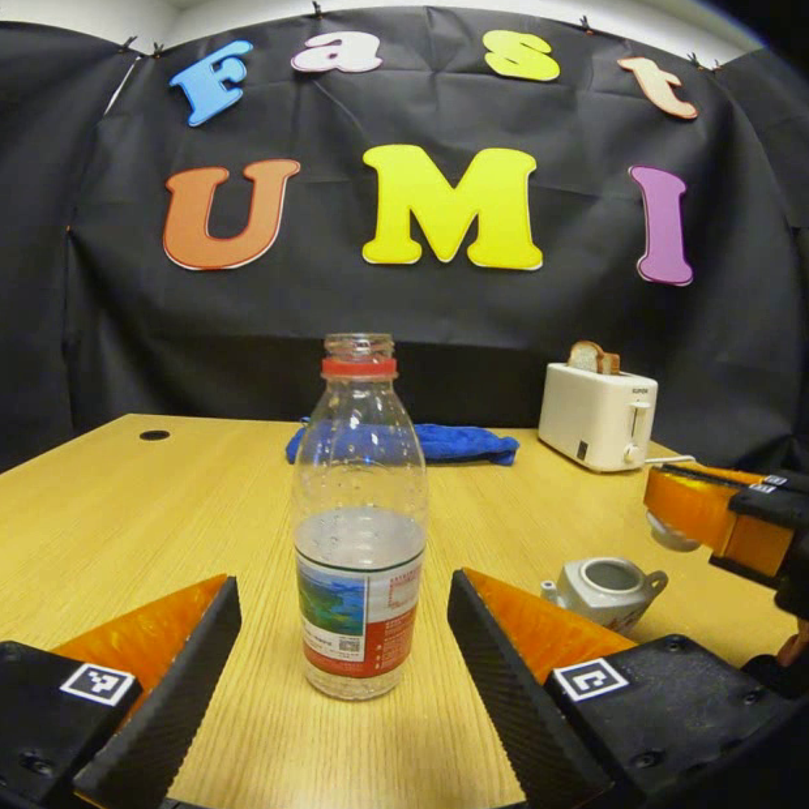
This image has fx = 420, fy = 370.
Looking at the bottle, how wide is it (cm)?
5.3

Find the distance between the bottle and the camera. I need it in cm.
15.0

Estimate the distance from the camera to the wood table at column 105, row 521. I need it in cm.
34.8

